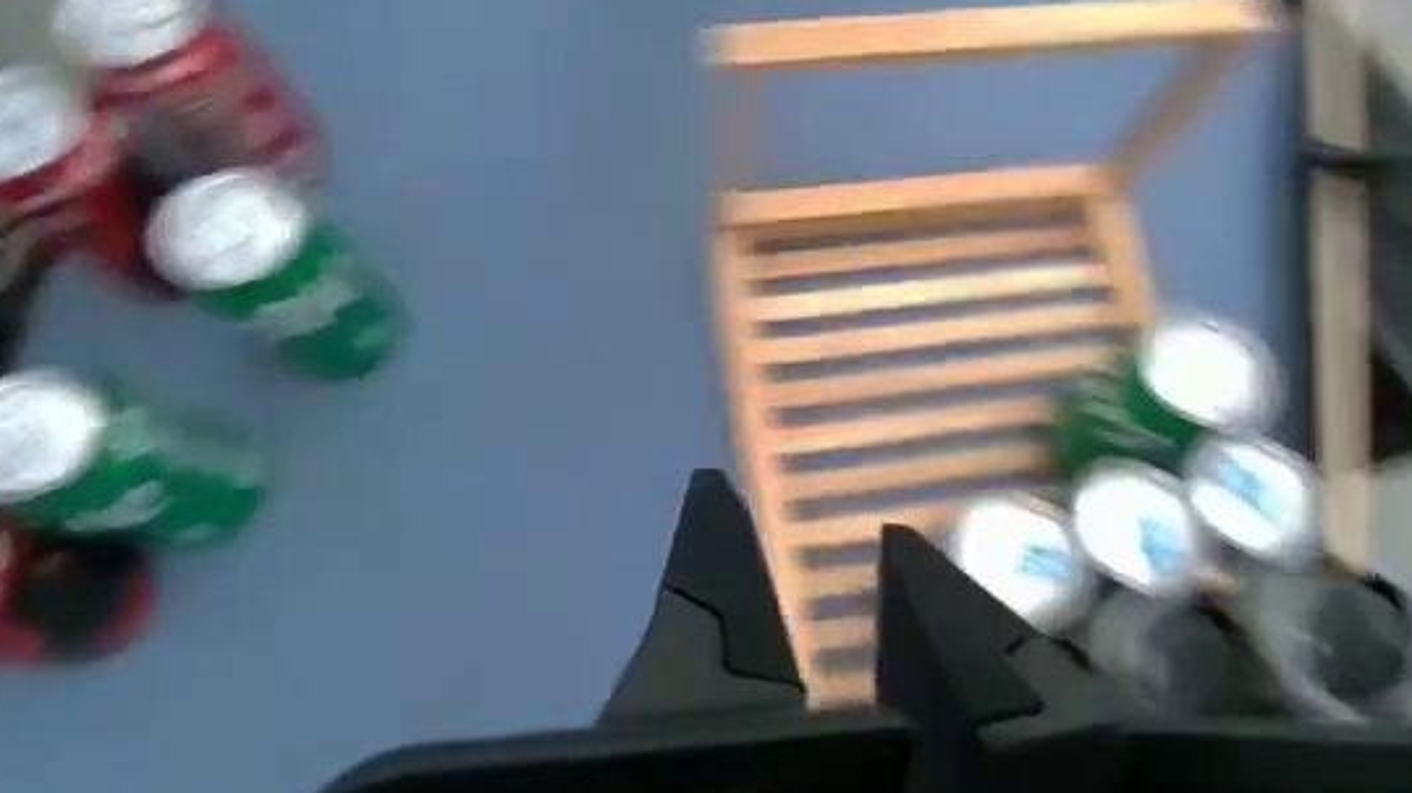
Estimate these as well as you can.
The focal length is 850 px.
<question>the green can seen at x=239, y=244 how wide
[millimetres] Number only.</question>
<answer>57</answer>
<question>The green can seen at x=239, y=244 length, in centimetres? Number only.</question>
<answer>12.5</answer>
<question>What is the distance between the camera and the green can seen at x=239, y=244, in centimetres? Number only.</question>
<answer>35.3</answer>
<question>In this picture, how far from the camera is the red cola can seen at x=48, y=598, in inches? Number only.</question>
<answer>13.8</answer>
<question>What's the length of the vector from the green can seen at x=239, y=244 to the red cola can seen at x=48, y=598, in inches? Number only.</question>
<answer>6.6</answer>
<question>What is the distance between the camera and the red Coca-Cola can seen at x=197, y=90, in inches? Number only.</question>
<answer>15.5</answer>
